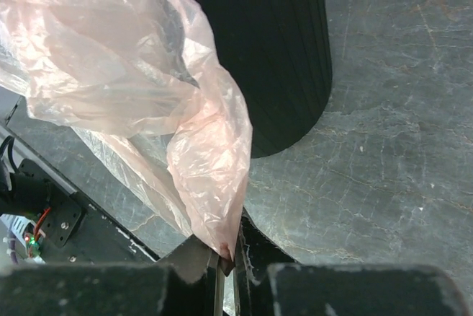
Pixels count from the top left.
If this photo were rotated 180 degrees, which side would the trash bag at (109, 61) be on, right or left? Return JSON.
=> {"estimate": "right"}
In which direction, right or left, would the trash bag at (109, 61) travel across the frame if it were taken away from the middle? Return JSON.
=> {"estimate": "left"}
